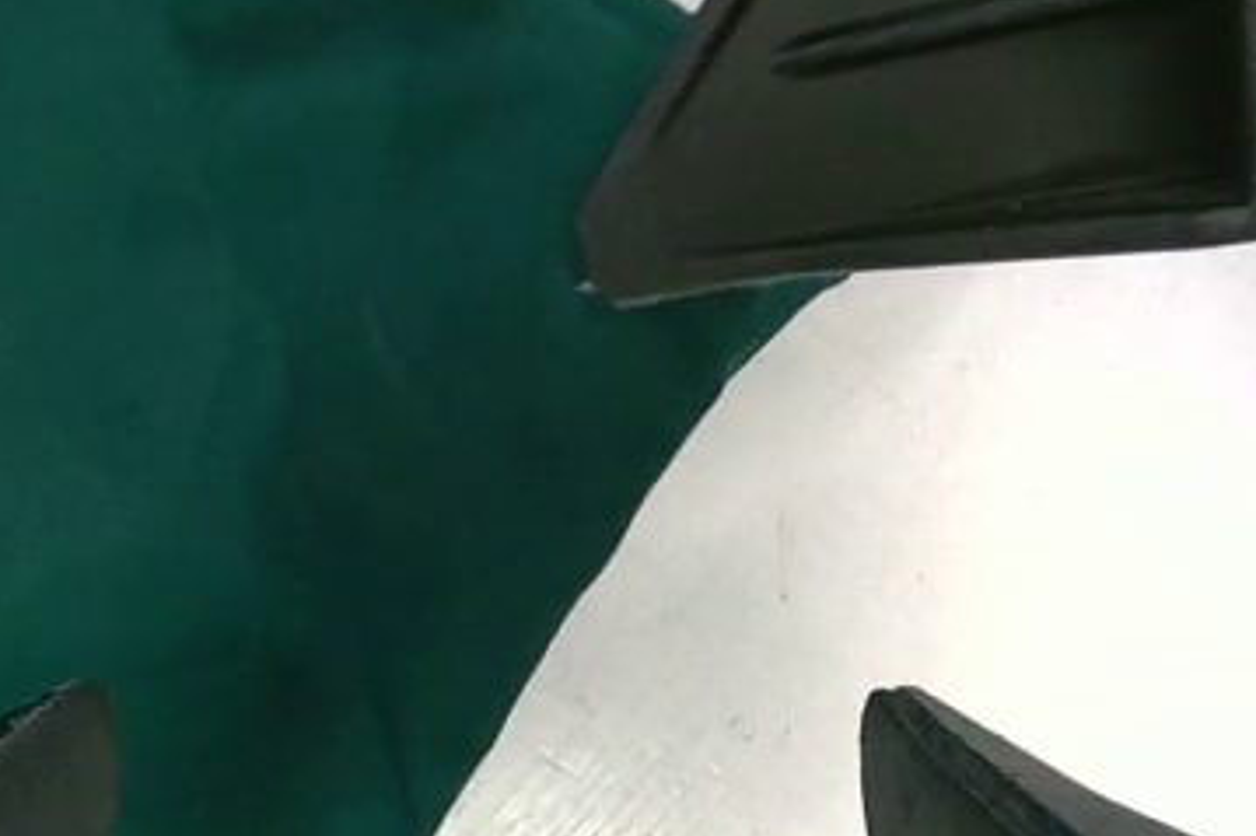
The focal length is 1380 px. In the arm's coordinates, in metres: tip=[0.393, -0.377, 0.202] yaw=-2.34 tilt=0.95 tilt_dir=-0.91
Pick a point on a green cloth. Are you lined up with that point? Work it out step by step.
Green cloth: pixel (22, 138)
Going straight down, the gripper lands at: (391, 669)
Error right in the picture ≈ -0.075 m
Error up in the picture ≈ 0.105 m
Picture right, in the arm's axes = (cos(yaw), sin(yaw)) = (cos(-2.34), sin(-2.34)) = (-0.696, -0.718)
Picture up, in the arm's axes = (-sin(yaw), cos(yaw)) = (0.718, -0.696)
Move = error right * picture right + error up * picture up = -0.075 * (-0.696, -0.718) + 0.105 * (0.718, -0.696) = (0.128, -0.019) m
Target = tip + move = (0.393, -0.377) + (0.128, -0.019) = (0.521, -0.396) m
Distance to move = sqrt(0.128^2 + (-0.019)^2) = 0.129 m
Lined up (within 0.02 m)? 0.129 >= 0.02, so no
